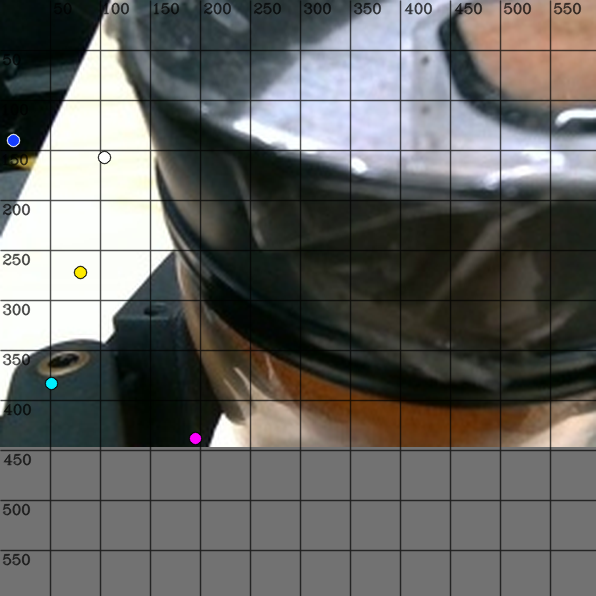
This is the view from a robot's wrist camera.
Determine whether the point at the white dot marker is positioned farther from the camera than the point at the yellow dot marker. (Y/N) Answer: Y
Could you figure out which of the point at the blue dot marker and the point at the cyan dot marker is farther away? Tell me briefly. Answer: I think the point at the blue dot marker.
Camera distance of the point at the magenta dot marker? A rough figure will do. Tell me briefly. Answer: I'd estimate 8 centimetres.
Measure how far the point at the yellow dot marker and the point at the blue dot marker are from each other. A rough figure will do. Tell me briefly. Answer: Best guess: 119 centimetres.
